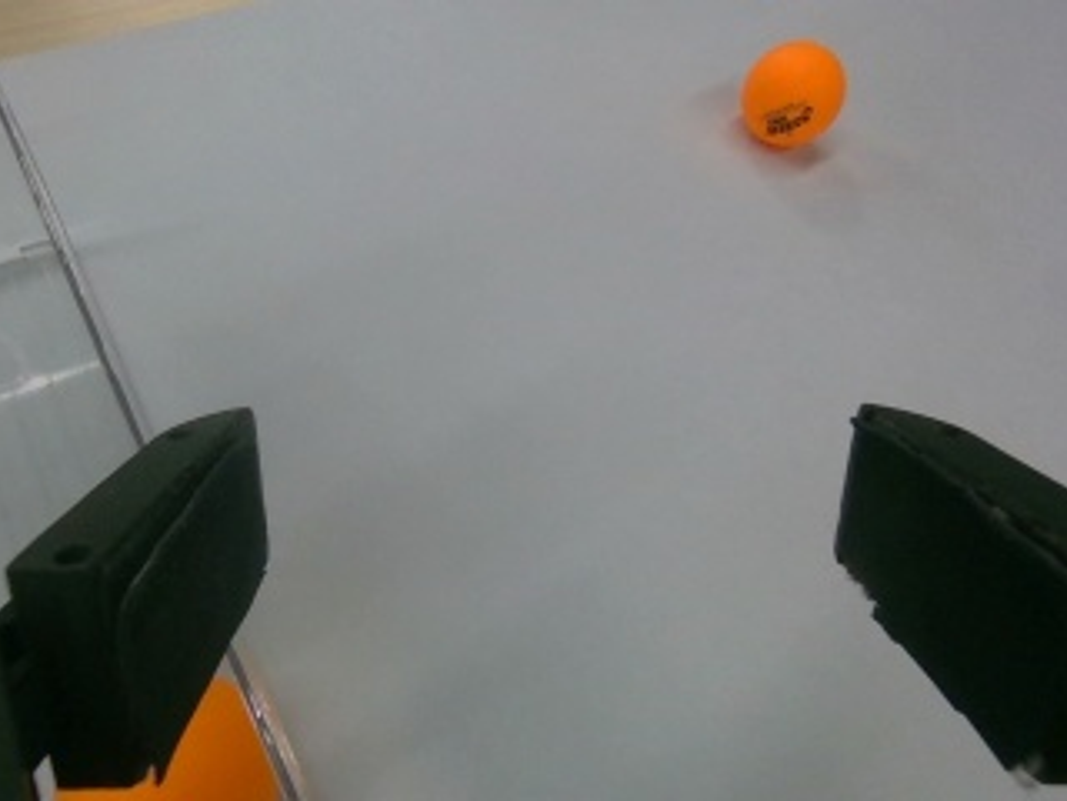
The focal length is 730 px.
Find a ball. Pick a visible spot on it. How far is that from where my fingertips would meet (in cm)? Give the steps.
Where the fingertips would meet: pixel (542, 449), depth ≈ 11.4 cm
Ball: pixel (791, 95), depth ≈ 28.2 cm
Forward = object depth − fingertip depth = 28.2 − 11.4 = 16.8 cm
Right of the fingertips ≈ 11.2 cm
Down from the fingertips ≈ -12.7 cm
Total distance = √(forward² + right² + down²) = √(16.8² + 11.2² + (-12.7)²) = 23.9 cm
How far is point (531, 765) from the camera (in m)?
0.173
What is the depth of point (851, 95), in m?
0.337
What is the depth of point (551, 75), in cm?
32.0
